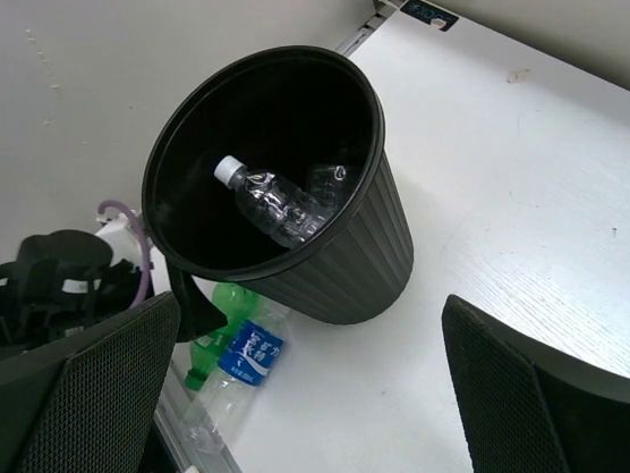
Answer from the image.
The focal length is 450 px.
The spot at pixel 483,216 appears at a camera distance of 57.2 cm.
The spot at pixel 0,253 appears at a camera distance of 70.4 cm.
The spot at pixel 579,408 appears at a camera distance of 6.7 cm.
